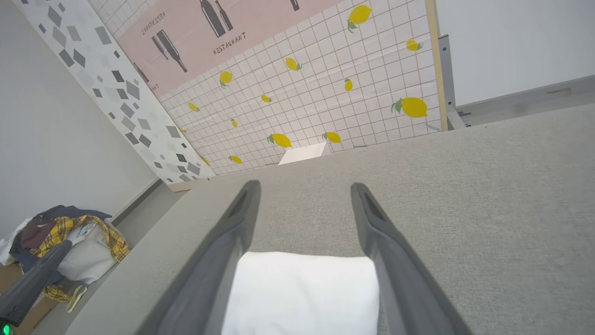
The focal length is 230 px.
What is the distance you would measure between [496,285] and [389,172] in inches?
7.78

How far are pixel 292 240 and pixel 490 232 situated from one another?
22.8 cm

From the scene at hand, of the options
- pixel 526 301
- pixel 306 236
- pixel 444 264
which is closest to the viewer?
pixel 526 301

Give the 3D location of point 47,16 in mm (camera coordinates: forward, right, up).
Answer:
(1093, -1290, 770)

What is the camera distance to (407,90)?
0.81 m

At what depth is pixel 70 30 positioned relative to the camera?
109.9 cm

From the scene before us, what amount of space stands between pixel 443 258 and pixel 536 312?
74 mm

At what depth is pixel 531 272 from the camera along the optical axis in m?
0.18

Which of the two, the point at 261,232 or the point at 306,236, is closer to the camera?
the point at 306,236

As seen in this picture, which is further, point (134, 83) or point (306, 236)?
point (134, 83)

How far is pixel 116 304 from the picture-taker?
403mm

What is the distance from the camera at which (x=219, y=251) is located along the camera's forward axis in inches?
2.88

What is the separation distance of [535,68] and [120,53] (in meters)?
1.75

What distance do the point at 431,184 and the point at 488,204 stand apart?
6.7 cm

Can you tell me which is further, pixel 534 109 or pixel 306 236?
pixel 534 109

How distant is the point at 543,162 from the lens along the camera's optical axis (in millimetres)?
262

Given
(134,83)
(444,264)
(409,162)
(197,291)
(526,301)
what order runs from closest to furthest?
(197,291) → (526,301) → (444,264) → (409,162) → (134,83)

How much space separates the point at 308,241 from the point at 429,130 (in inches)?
30.12

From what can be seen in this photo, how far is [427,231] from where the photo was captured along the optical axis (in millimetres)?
254

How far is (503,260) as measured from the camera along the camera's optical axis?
0.20 metres

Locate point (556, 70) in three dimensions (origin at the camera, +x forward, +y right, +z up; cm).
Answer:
(76.4, 90.9, 33.7)

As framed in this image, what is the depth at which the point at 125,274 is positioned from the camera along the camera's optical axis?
46.8cm

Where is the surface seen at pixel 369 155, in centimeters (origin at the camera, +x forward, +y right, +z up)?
(42.5, 13.3, 2.1)
